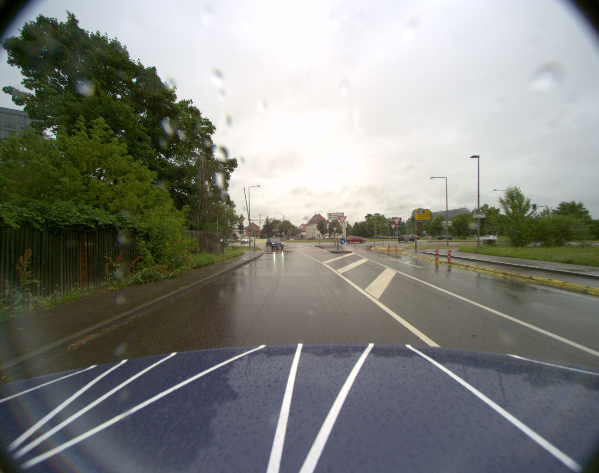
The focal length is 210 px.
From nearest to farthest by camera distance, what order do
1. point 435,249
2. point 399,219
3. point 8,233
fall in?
point 8,233 → point 399,219 → point 435,249

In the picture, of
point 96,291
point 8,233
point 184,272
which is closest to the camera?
point 8,233

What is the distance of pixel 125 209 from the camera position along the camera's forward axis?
8893 mm

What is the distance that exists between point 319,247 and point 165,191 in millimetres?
22549

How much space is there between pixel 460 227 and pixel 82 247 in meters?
88.0

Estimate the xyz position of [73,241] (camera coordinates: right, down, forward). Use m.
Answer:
(-6.16, 0.06, 5.71)

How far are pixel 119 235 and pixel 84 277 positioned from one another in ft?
4.75

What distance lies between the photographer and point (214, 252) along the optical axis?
49.5ft

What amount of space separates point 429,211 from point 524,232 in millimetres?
7989

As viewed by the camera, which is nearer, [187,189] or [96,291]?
[96,291]

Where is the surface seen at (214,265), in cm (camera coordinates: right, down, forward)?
(-529, 161, 1295)

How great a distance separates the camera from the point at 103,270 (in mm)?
6001

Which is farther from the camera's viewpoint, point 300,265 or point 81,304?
point 300,265

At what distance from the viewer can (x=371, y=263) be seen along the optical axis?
12628 mm

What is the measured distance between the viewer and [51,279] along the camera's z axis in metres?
5.15

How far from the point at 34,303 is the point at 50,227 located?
5.72 ft

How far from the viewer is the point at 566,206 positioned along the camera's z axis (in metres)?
64.2

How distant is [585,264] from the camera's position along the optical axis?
31.7 feet

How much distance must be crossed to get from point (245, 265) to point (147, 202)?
20.2ft

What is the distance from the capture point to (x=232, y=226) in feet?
116

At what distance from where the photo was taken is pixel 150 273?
7257 millimetres

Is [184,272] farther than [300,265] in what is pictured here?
No

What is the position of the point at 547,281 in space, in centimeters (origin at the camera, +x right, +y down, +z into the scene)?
(887, 154, 756)
